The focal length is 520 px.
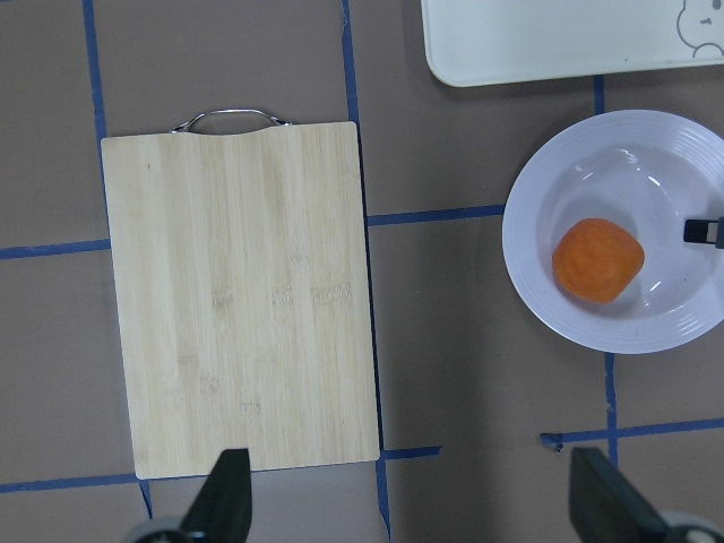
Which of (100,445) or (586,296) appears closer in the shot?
(586,296)

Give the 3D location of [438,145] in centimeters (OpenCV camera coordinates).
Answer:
(7.0, -12.2, 51.1)

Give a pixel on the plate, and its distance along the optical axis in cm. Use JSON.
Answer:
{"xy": [527, 265], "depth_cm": 50.1}

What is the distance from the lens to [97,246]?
0.51 m

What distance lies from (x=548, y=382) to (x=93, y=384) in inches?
17.97

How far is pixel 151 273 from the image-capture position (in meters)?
0.51

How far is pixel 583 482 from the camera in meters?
0.14

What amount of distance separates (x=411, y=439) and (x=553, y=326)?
0.18 meters

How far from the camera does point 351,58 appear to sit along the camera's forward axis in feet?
1.64

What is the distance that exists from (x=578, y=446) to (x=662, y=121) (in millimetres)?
331

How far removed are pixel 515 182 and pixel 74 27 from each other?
441 millimetres

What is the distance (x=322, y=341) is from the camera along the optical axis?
20.28 inches

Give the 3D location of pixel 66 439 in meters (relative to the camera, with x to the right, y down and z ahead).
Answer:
(-0.302, 0.169, 0.523)

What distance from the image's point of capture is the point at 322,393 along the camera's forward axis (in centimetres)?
51.9

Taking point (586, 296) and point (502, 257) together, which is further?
point (502, 257)

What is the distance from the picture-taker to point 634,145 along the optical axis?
1.632ft

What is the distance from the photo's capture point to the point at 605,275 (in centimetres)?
48.0
